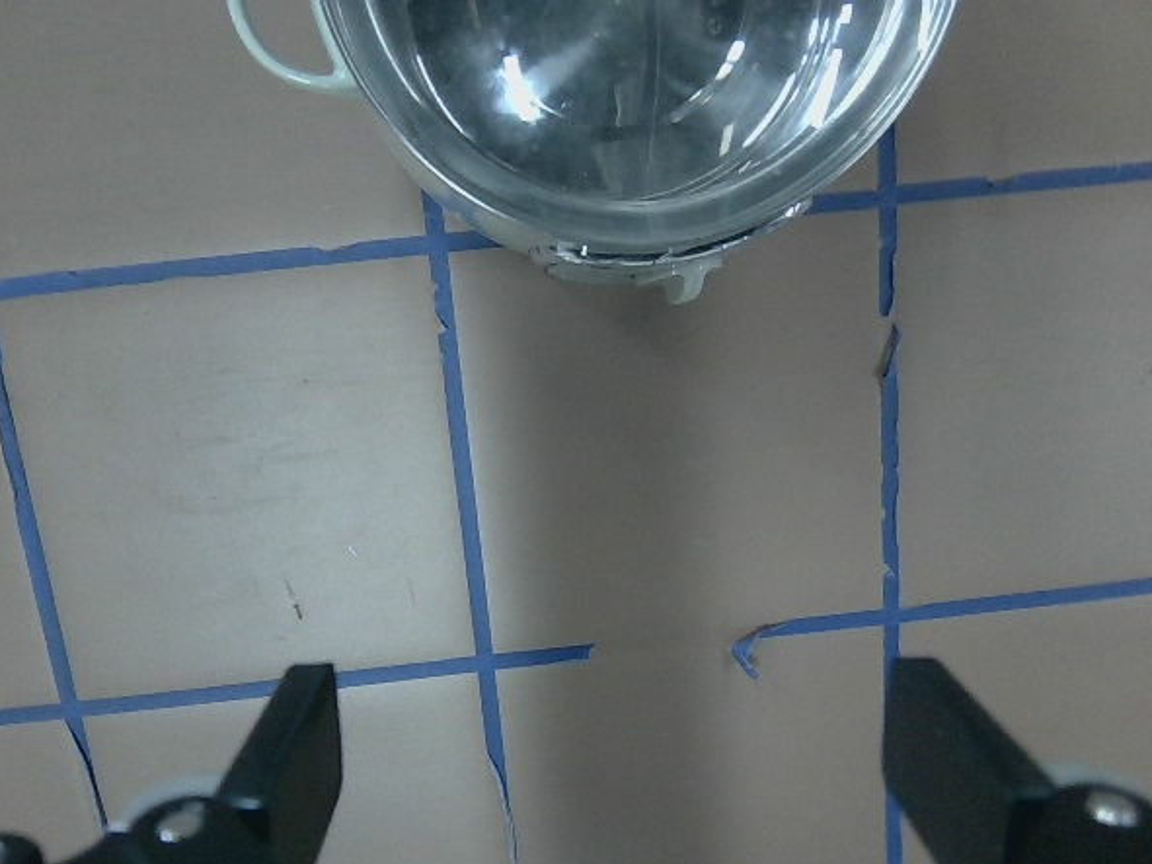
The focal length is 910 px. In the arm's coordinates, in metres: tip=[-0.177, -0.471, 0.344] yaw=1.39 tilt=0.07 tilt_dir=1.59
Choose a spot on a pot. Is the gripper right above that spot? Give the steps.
Pot: at (626, 119)
Where the gripper would land: (537, 415)
Offset right in the image ≈ 0.044 m
Offset up in the image ≈ 0.146 m
Image right, in the arm's axes = (cos(yaw), sin(yaw)) = (cos(1.39), sin(1.39)) = (0.180, 0.984)
Image up, in the arm's axes = (-sin(yaw), cos(yaw)) = (-0.984, 0.180)
Move = offset right × image right + offset up × image up = 0.044 × (0.180, 0.984) + 0.146 × (-0.984, 0.180) = (-0.136, 0.070) m
Target = tip + move = (-0.177, -0.471) + (-0.136, 0.070) = (-0.313, -0.401) m
Distance to move = √((-0.136)² + 0.070²) = 0.153 m
Lined up (within 0.02 m)? 0.153 ≥ 0.02, so no
